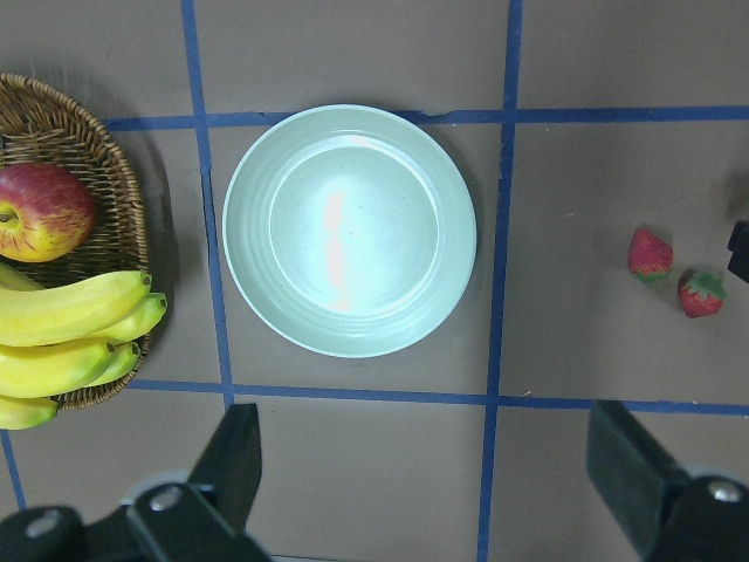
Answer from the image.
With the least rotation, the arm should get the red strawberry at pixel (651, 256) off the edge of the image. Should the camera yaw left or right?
left
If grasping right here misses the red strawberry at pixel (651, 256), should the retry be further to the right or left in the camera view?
right
